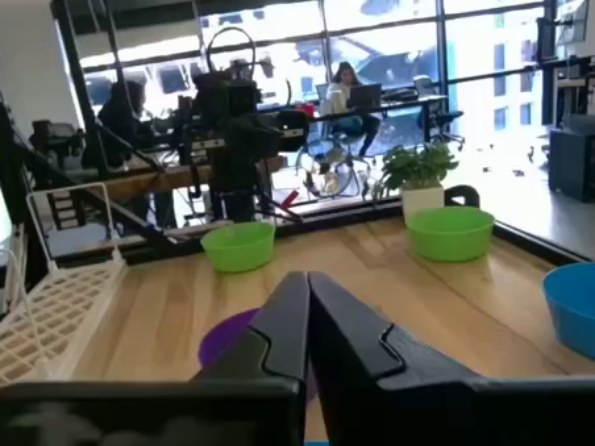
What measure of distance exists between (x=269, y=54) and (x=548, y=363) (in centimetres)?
440.8

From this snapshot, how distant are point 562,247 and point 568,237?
2.425 m

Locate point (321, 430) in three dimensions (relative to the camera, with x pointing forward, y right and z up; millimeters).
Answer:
(328, 18, -158)

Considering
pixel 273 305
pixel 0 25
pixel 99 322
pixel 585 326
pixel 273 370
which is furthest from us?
pixel 0 25

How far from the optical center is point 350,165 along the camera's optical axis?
12.822ft

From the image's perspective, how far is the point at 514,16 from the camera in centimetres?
451.6

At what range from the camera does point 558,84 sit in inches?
136.18

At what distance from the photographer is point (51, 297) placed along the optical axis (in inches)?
24.12

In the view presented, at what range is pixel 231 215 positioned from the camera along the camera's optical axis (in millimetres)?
754

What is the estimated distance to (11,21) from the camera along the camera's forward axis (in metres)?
3.318

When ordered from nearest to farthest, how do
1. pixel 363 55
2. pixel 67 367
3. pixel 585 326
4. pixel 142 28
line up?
1. pixel 585 326
2. pixel 67 367
3. pixel 142 28
4. pixel 363 55

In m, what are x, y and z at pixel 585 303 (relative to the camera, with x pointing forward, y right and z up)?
(0.426, 0.276, -0.077)

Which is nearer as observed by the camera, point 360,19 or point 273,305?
point 273,305

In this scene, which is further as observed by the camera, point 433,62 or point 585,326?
point 433,62

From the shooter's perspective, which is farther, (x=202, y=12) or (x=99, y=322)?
(x=202, y=12)

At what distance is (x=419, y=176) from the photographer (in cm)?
69.5

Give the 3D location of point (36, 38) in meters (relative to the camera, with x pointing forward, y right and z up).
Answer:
(3.374, -2.144, 1.513)

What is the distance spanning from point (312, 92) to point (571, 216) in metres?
2.616

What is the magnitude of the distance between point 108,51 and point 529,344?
3.777 meters

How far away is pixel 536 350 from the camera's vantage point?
1.274ft

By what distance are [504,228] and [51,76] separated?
386.3cm

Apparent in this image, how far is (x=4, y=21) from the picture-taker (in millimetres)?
3311

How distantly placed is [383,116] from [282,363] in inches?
173.11
